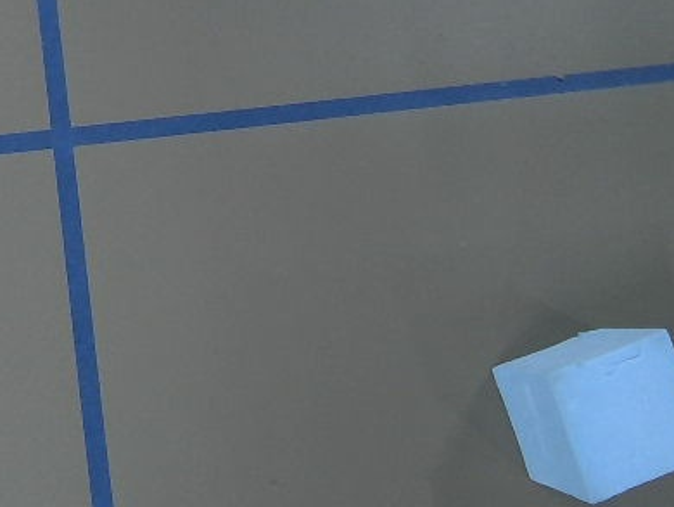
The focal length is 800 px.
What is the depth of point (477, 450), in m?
0.412
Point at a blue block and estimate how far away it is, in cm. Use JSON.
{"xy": [598, 404], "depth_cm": 35.5}
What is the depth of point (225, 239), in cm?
41.4
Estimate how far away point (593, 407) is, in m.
0.355
